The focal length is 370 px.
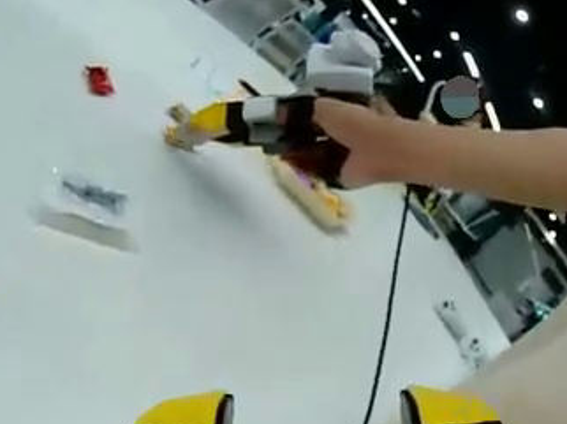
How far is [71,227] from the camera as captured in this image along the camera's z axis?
0.23 m

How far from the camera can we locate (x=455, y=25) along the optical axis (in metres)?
4.30

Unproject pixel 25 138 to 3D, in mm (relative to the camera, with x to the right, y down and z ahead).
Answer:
(-197, -56, 231)

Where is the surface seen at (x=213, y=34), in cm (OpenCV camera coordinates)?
(-19.6, -48.4, 92.9)

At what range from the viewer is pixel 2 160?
20.3 centimetres

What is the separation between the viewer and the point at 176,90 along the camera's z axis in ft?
1.64

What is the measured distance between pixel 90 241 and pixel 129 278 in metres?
0.04

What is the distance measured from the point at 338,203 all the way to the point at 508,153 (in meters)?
0.40

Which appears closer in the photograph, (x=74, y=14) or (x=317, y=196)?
(x=74, y=14)

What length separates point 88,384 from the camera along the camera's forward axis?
167mm

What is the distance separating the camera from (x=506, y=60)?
3.83 meters

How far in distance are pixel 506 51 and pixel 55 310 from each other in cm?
497.4

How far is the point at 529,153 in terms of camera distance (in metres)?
0.26

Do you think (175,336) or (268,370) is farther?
(268,370)

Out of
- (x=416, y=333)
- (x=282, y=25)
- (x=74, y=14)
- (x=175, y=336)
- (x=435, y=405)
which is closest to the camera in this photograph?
(x=435, y=405)

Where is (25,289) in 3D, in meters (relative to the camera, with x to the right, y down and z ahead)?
(-0.146, 0.042, 0.171)

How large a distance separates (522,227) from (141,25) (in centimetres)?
527.1

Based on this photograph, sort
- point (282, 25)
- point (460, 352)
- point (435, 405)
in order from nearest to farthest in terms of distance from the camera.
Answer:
point (435, 405), point (460, 352), point (282, 25)

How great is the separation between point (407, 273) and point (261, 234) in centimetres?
53.5

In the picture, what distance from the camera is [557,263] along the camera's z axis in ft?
13.46

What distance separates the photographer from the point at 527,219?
4.40 m

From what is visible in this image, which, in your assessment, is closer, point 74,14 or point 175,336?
point 175,336

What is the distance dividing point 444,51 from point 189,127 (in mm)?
5426
